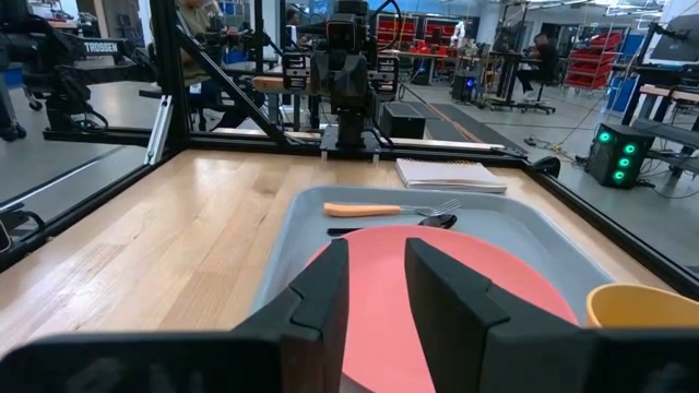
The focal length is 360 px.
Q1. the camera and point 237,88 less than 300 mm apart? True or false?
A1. False.

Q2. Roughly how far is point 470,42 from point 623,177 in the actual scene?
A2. I get 2838 mm.

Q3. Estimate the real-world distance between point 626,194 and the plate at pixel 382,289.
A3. Around 3627 mm, point to point.

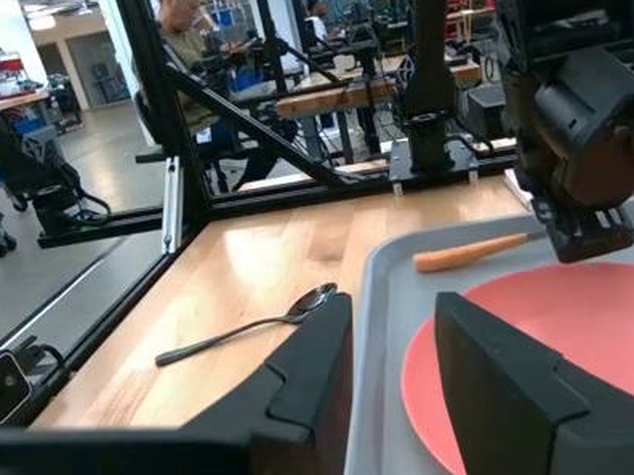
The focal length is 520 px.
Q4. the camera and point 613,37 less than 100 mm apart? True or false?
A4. False.

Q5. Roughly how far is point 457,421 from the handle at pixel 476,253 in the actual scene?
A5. I get 432 mm.

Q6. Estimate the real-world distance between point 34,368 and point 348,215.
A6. Around 404 mm, point to point.

